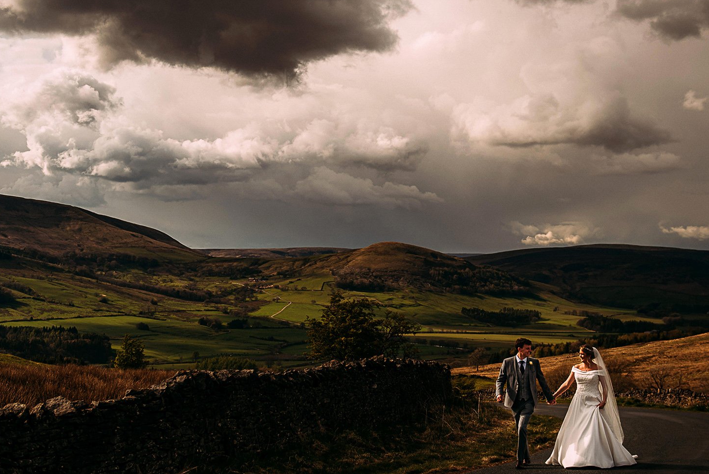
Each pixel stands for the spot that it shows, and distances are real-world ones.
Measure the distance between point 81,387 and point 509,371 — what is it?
32.7 ft

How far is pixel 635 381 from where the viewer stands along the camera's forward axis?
63.2 m

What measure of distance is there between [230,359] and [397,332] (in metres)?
17.6

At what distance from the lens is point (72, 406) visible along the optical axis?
39.6ft

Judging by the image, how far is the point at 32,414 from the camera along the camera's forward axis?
38.0 feet

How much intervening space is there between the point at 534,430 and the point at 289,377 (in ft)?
33.4

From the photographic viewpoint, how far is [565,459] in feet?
44.2

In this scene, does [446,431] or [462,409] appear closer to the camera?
[446,431]

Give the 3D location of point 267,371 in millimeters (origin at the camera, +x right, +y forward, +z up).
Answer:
(-2197, 16430, -3449)

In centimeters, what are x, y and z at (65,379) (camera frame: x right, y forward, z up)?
(-682, 1561, -340)

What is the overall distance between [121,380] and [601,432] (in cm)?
1163

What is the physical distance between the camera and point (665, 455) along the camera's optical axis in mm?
15259

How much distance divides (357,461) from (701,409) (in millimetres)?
30738

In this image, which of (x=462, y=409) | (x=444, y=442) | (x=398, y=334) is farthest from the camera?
(x=398, y=334)

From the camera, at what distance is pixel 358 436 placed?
1668 centimetres

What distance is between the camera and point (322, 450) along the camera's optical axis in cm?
1519

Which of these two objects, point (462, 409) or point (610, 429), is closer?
point (610, 429)

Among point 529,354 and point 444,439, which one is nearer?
point 529,354

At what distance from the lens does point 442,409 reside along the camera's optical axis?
2135 centimetres

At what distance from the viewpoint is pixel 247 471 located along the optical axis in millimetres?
13343

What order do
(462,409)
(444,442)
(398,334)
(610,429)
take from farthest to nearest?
(398,334), (462,409), (444,442), (610,429)

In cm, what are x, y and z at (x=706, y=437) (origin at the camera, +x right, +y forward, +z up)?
(1128, 1942, -644)

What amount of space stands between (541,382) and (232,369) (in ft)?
24.4
